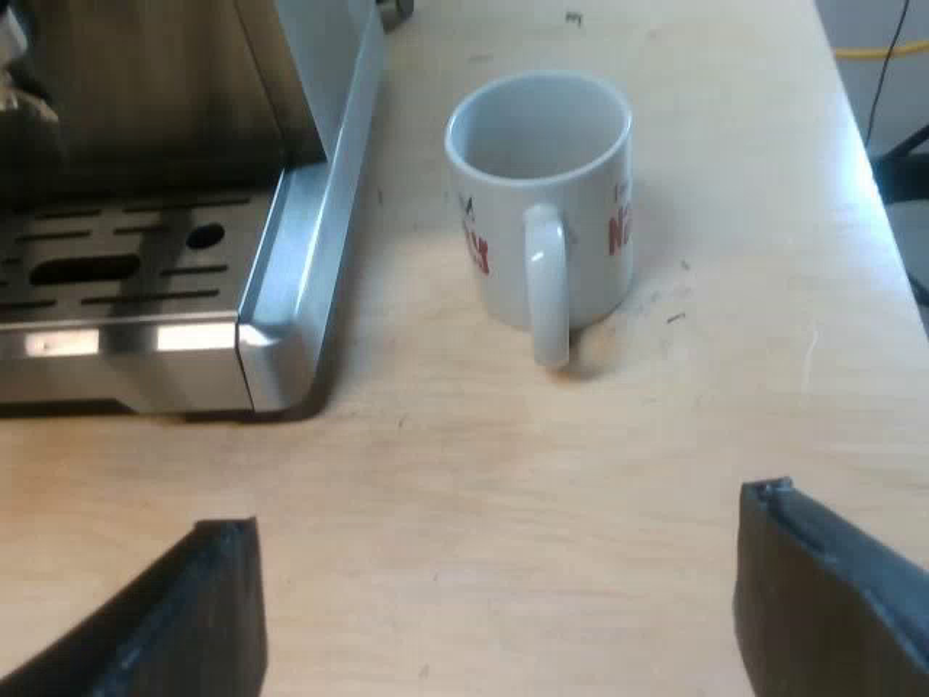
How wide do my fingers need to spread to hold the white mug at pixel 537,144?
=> roughly 7.4 centimetres
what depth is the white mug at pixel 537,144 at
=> roughly 43.0 centimetres
